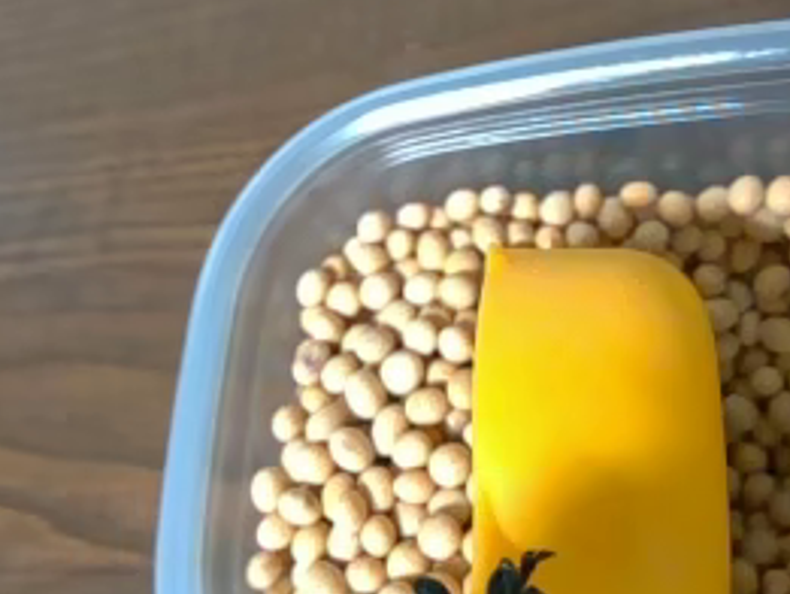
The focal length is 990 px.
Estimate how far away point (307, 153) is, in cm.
16.7
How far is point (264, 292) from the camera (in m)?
0.169
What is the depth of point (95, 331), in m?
0.262
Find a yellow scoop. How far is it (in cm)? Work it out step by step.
Location: (597, 398)
Edge pixels: (476, 468), (724, 468)
Span in pixels = 724 - 476 = 248 px
True span ≈ 3.4 cm
Distance from the camera = focal length · true span / span in pixels = 990 · 3.4 / 248 = 13.6 cm
